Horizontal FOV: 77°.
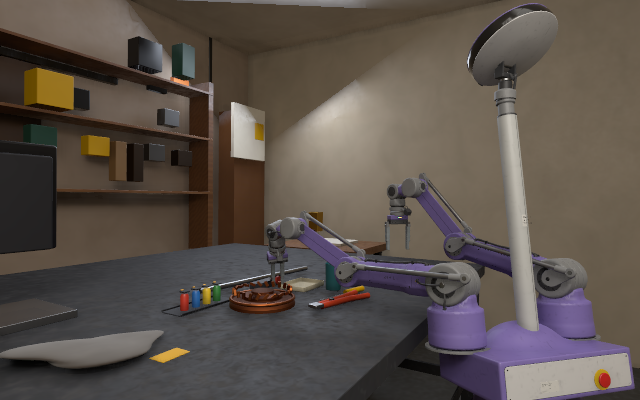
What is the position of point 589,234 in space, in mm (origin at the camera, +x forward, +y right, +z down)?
(3045, 2029, 260)

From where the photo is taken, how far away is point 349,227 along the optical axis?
405.4cm

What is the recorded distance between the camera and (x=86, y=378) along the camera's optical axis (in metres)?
0.85

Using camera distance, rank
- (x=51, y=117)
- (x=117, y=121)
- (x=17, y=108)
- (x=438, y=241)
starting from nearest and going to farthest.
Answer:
(x=17, y=108) → (x=51, y=117) → (x=117, y=121) → (x=438, y=241)

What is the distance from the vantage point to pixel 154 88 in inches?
137.90

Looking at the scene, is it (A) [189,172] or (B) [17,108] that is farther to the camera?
(A) [189,172]

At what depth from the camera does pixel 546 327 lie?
1079mm

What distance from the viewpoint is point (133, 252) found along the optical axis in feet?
11.32

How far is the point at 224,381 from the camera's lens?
846 millimetres

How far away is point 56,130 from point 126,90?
81.8 centimetres

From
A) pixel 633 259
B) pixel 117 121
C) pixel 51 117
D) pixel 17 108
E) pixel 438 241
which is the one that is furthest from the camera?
pixel 438 241

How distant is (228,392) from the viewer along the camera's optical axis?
79.9 centimetres

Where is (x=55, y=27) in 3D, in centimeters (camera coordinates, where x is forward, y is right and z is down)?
(289.5, -189.4, -123.5)

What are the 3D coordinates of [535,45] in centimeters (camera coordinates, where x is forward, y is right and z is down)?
(111.8, 59.6, -42.7)

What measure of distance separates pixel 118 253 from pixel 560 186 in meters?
3.57

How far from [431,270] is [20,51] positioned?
3.06 metres

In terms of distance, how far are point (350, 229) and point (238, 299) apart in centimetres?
268.8

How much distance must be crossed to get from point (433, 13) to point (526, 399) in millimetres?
3459

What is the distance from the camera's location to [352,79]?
13.237ft

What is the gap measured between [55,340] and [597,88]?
359.6cm

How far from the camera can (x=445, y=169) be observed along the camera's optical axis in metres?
3.58

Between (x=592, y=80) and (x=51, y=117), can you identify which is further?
(x=592, y=80)
